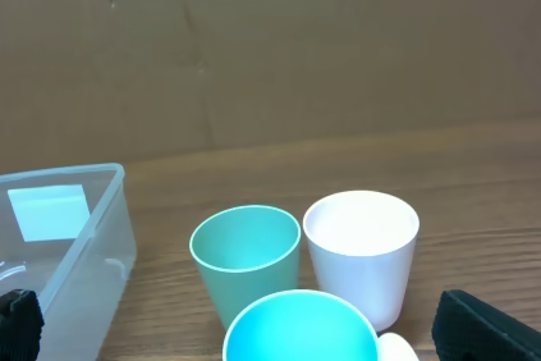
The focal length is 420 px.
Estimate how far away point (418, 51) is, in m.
0.549
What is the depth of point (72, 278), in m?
0.272
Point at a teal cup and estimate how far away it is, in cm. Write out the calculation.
Pixel: (244, 241)
Edge pixels: (203, 278), (299, 236)
Size in the image = √((299 − 203)² + (278 − 236)²) = 105 px
Physical size ≈ 7.5 cm
Distance from the camera = focal length × physical size ÷ size in the image = 420 × 7.5 ÷ 105 = 30.0 cm
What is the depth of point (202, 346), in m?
0.315
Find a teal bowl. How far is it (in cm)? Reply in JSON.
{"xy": [302, 337], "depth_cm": 24.1}
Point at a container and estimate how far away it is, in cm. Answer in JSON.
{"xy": [28, 229], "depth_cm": 43.0}
